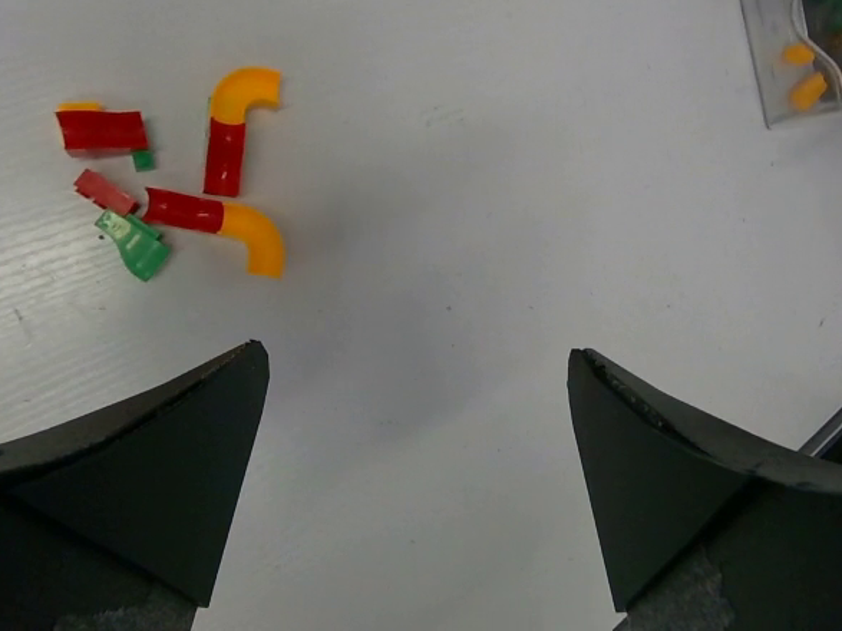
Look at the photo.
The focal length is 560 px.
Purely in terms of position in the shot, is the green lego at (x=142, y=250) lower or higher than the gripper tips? higher
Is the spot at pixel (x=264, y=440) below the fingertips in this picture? yes
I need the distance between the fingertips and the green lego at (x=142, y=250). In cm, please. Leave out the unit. 17.0
